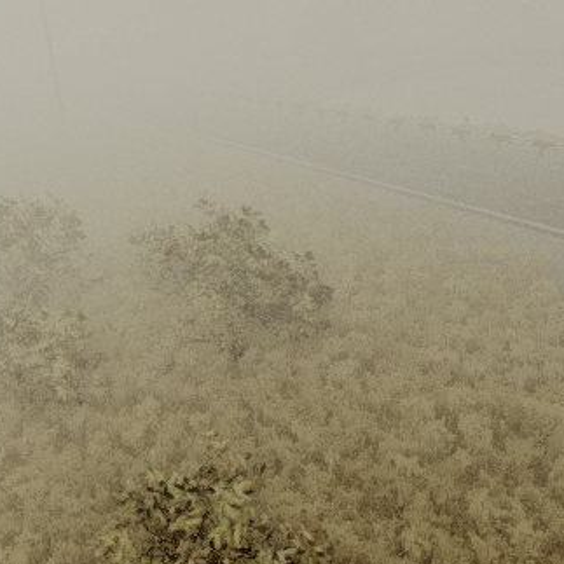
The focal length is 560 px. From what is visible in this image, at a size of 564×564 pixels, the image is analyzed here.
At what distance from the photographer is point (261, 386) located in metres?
12.2

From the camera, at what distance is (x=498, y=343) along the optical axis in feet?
44.6

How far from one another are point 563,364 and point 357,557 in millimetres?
6485

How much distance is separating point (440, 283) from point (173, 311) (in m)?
6.99

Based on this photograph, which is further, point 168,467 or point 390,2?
point 390,2

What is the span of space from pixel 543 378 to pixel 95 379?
30.4ft

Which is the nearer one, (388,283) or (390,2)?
(388,283)

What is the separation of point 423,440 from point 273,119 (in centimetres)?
2835

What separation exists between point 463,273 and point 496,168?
9816 mm

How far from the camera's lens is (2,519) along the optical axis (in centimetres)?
929

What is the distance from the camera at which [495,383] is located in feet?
39.3

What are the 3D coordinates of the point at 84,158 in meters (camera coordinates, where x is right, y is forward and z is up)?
(-10.95, 29.32, 6.92)

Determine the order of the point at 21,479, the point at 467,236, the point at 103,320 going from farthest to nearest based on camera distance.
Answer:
1. the point at 467,236
2. the point at 103,320
3. the point at 21,479

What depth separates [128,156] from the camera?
29405 millimetres

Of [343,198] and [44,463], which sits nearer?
[44,463]

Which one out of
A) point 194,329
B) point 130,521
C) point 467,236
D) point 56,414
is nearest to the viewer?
point 130,521

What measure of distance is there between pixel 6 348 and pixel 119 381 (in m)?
2.41
